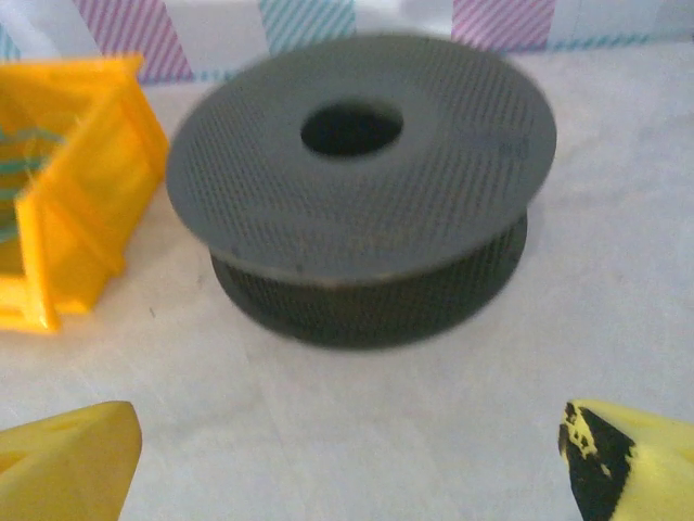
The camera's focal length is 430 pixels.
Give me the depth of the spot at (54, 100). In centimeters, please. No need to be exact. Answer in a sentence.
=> The range from the camera to the spot at (54, 100) is 30 cm.
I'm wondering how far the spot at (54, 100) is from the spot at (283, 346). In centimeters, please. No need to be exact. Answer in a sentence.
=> The Euclidean distance from the spot at (283, 346) to the spot at (54, 100) measures 25 cm.
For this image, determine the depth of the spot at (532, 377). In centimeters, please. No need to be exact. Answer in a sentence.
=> In camera coordinates, the spot at (532, 377) has a depth of 20 cm.
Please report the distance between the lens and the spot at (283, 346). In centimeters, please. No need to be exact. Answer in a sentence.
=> The spot at (283, 346) appears at a camera distance of 22 cm.
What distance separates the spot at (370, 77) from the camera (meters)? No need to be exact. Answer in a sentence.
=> The depth of the spot at (370, 77) is 0.25 m.
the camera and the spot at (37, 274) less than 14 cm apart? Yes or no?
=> No
